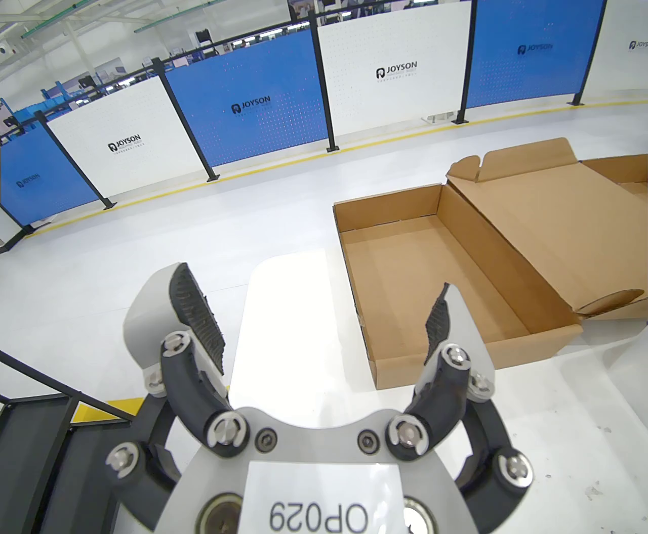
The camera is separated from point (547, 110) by 7.7ft.
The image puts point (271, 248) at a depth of 5.4ft.
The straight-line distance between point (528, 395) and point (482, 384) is 0.8ft.
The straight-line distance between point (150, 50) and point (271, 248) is 11.4ft.
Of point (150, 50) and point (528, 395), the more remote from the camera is point (150, 50).
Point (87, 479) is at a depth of 2.4ft.
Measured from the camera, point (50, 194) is 8.4ft away.
